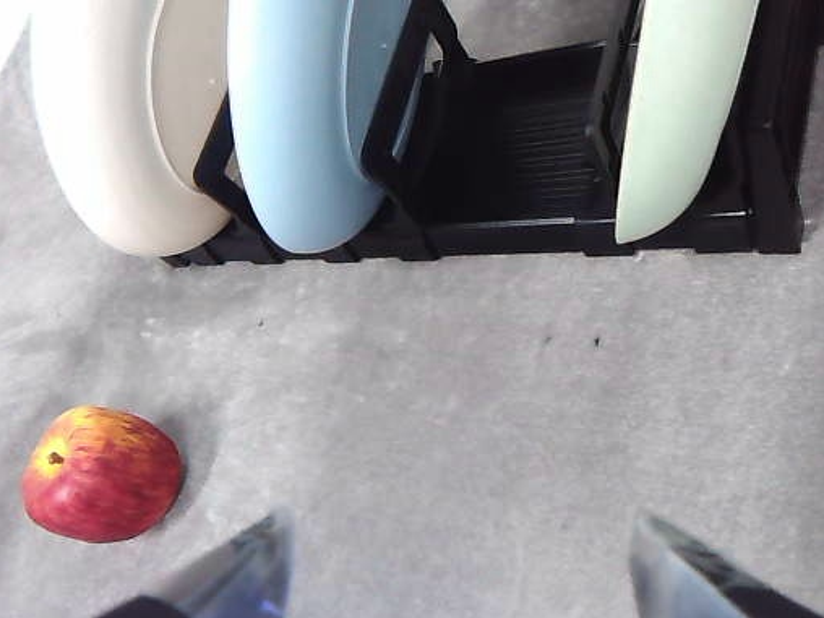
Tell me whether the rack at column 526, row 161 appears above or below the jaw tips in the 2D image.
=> above
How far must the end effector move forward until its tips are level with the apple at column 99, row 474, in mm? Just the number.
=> 216
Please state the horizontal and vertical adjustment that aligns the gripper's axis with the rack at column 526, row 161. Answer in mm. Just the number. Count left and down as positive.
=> (-33, -44)
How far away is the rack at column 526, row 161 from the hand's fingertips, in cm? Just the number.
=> 29
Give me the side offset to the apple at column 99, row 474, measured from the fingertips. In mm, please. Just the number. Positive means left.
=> 184
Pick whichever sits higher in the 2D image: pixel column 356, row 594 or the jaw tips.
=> the jaw tips
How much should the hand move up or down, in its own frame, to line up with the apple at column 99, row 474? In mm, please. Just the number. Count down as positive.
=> 104
